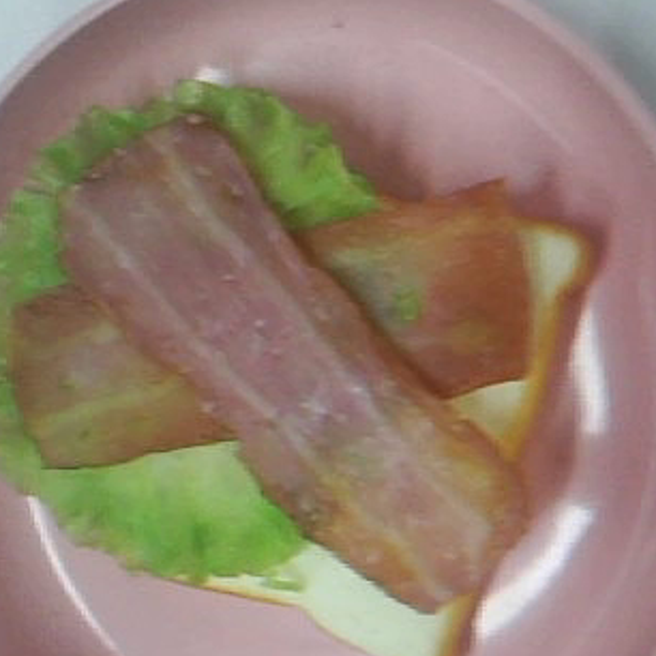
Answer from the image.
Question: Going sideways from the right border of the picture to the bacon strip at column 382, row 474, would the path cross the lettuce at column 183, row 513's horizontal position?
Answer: no

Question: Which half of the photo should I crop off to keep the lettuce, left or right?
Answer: right

